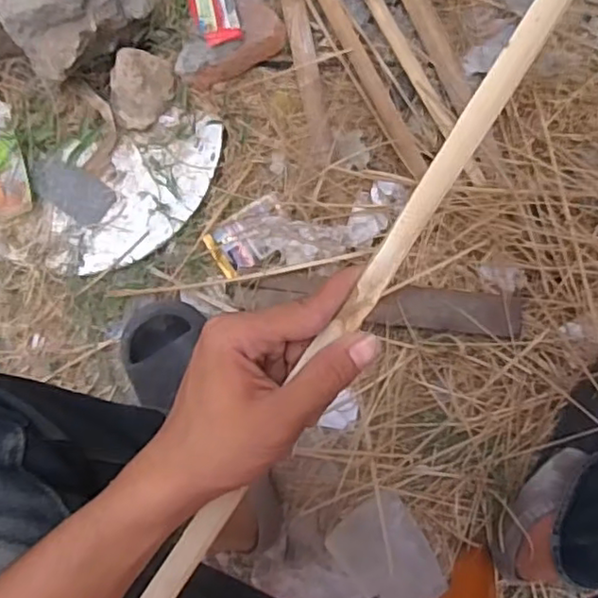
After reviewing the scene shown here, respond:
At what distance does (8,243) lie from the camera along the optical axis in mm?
859

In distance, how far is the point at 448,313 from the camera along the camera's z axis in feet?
2.39

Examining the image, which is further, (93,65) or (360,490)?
(93,65)

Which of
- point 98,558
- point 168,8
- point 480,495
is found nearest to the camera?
point 98,558

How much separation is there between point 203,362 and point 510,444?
536 millimetres

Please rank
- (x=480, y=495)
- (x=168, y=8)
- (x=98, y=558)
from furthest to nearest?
(x=168, y=8) → (x=480, y=495) → (x=98, y=558)

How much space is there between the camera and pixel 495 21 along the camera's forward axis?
2.516 ft

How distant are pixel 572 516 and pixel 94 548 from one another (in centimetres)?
47.3

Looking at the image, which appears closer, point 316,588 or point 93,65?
point 316,588

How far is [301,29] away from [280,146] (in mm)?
145

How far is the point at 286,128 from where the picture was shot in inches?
32.06

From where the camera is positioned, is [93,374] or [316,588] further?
[93,374]

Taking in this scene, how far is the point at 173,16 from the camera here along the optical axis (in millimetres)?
811

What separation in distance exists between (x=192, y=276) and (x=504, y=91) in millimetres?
577

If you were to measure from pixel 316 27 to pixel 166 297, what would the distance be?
396 mm

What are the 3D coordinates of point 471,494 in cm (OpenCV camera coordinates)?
(21.6, 24.1, 73.7)

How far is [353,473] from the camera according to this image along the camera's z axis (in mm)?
750

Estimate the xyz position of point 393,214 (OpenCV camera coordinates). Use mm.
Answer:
(126, -108, 788)

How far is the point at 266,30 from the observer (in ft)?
2.56

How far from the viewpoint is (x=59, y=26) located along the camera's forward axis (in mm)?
740

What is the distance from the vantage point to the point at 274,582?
751 millimetres

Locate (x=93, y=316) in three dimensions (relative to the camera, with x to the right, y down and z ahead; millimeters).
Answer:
(-261, 23, 854)

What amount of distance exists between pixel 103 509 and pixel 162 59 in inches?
25.30
